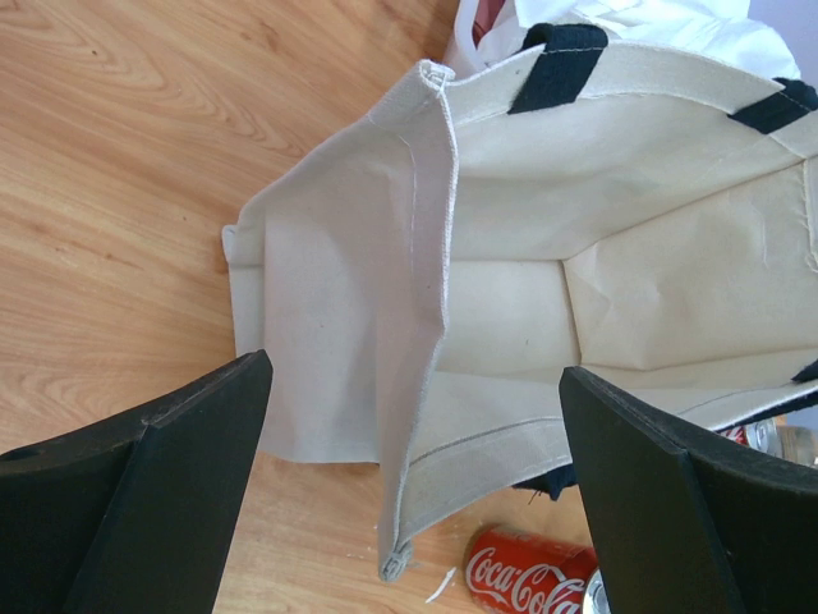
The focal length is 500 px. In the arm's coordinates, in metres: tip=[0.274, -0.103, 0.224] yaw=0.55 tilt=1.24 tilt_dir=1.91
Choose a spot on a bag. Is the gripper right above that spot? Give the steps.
Bag: at (614, 269)
Spot straight below the gripper: (412, 374)
Gap right in the image ≈ 0.291 m
Gap up in the image ≈ 0.150 m
Image right, in the arm's axes = (cos(yaw), sin(yaw)) = (cos(0.55), sin(0.55)) = (0.853, 0.523)
Image up, in the arm's axes = (-sin(yaw), cos(yaw)) = (-0.523, 0.853)
Move = gap right × image right + gap up × image up = 0.291 × (0.853, 0.523) + 0.150 × (-0.523, 0.853) = (0.170, 0.280) m
Target = tip + move = (0.274, -0.103) + (0.170, 0.280) = (0.444, 0.177) m
Distance to move = √(0.170² + 0.280²) = 0.328 m
Lined up (within 0.02 m)? 0.328 ≥ 0.02, so no
